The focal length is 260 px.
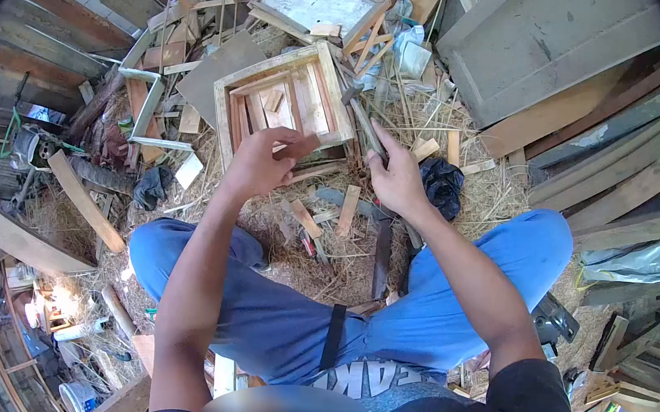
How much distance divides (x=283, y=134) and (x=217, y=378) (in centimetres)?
77.9

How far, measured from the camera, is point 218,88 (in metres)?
0.53

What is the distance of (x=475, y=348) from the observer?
1.162ft

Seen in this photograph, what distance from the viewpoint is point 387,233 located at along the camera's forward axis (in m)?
0.72

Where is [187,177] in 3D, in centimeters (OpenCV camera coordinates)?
(-53.3, -11.0, 84.2)

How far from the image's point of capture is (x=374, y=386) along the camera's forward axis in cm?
26.1

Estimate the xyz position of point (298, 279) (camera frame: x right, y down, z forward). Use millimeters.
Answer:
(-97, 229, 772)

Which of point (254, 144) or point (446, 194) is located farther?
point (446, 194)

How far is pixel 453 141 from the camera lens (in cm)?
70.9

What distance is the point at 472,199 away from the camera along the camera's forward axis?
2.286ft

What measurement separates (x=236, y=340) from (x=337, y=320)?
0.19 meters

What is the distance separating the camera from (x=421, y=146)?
696mm

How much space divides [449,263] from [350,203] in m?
0.42

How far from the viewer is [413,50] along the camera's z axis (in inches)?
27.40

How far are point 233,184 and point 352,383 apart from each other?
29.5cm

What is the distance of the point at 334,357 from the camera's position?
0.39 metres

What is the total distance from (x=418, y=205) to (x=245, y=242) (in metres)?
0.44

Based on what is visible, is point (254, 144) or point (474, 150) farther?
point (474, 150)

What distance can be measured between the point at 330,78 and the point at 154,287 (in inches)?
19.81

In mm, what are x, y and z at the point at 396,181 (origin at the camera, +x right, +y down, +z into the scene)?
(91, -34, 339)
